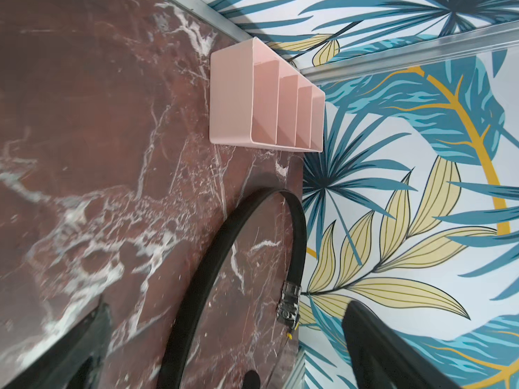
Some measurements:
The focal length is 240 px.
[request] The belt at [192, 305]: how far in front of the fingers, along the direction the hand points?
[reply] 13.5 cm.
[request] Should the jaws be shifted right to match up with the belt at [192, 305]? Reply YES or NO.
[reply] NO.
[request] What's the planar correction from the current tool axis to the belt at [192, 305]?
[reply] 4.5 cm to the left / 17.9 cm down.
